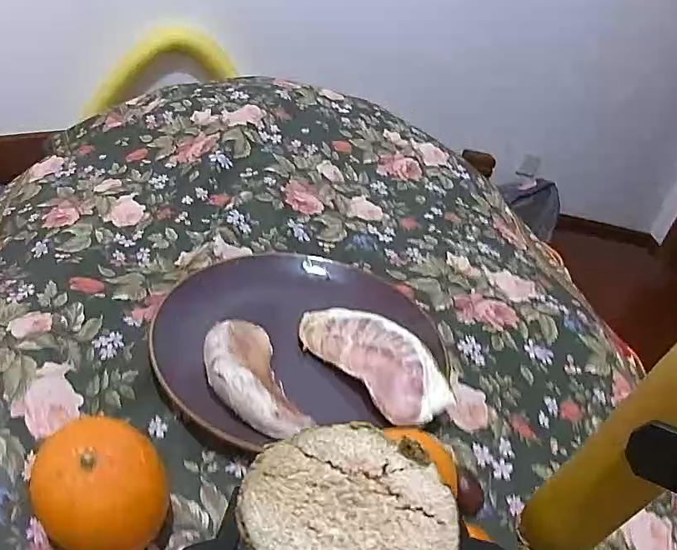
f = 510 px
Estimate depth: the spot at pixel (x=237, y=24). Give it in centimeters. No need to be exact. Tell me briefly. The range from the camera to the spot at pixel (x=237, y=24) is 133 centimeters.
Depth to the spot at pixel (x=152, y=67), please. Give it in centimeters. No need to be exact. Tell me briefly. Looking through the camera, the spot at pixel (x=152, y=67) is about 132 centimeters away.
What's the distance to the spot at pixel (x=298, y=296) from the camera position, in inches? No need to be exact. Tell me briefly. The spot at pixel (x=298, y=296) appears at a camera distance of 15 inches.
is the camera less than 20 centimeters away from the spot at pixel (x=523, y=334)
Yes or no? no
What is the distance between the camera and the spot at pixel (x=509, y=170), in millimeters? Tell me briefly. The depth of the spot at pixel (x=509, y=170) is 1836 millimeters.
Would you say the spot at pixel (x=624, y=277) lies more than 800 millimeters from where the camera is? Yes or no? yes
